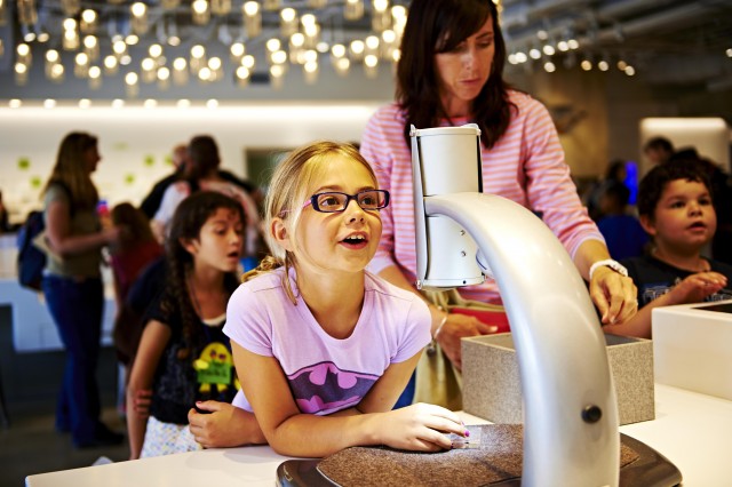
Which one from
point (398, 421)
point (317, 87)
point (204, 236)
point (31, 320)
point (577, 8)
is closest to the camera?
point (398, 421)

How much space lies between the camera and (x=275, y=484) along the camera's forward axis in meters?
1.00

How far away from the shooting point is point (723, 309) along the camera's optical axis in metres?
1.49

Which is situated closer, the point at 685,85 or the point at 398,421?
the point at 398,421

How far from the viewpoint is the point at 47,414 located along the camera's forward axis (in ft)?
15.8

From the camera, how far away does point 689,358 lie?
56.9 inches

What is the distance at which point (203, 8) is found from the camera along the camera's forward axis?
16.1 feet

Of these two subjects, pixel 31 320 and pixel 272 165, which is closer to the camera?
pixel 272 165

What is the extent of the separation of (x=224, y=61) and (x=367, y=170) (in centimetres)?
765

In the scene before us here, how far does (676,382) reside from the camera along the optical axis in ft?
4.84

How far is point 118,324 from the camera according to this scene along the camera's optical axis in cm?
287

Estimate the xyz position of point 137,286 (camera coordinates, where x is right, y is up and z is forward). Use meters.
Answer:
(-0.76, -0.14, 2.84)

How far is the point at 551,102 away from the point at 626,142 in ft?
3.84

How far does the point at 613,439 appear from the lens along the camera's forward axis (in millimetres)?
794

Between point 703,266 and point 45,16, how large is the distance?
603 cm

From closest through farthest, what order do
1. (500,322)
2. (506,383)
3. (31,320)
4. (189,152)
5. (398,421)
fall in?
1. (398,421)
2. (506,383)
3. (500,322)
4. (189,152)
5. (31,320)

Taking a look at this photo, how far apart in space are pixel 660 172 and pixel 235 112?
6.99 meters

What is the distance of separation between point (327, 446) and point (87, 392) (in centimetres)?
338

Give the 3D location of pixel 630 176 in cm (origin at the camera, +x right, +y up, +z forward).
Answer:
(305, 77, 986)

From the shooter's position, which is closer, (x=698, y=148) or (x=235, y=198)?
(x=235, y=198)

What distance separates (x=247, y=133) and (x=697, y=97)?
479cm

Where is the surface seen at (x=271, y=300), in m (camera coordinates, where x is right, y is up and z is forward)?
(-0.13, -0.08, 1.17)

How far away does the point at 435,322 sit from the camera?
60.8 inches
